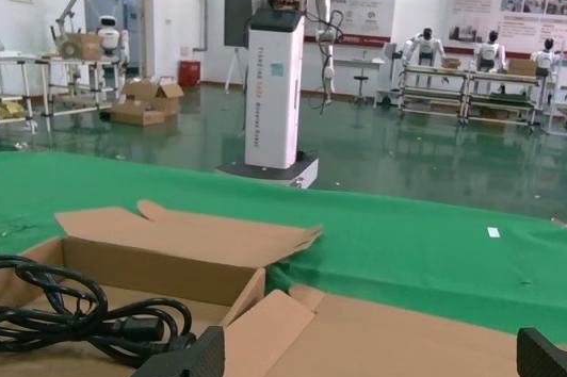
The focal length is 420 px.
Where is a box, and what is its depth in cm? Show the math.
Position in the image: (520, 66)
Endpoints: (510, 66), (536, 69)
Span in pixels = sqrt((536 - 510)^2 + (69 - 66)^2) = 26 px
Real span: about 35.2 cm
Depth = focal length * real span / span in pixels = 420 * 35.2 / 26 = 568.6 cm
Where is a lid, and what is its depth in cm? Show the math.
Position in the image: (212, 239)
Endpoints: (59, 213), (300, 250)
Span in pixels = sqrt((300 - 59)^2 + (250 - 213)^2) = 244 px
Real span: about 32.0 cm
Depth = focal length * real span / span in pixels = 420 * 32.0 / 244 = 55.1 cm
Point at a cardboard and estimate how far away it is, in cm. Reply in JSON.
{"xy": [307, 353], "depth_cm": 37.7}
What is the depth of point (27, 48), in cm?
477.0
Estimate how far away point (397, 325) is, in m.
0.44
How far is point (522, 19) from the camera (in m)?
6.08
